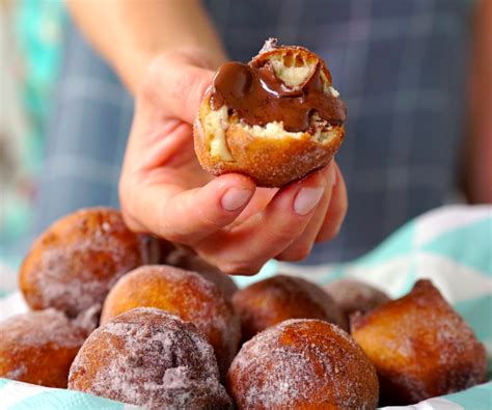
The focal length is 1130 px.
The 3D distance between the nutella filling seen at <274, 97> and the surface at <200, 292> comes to 8.3 cm.
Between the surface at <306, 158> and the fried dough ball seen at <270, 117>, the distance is 1.7 cm.
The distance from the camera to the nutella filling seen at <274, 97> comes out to 36.1 cm.
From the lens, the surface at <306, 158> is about 36.0 cm away.
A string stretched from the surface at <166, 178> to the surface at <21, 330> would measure 8.5 cm.
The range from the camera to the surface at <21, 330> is 40.3 cm.
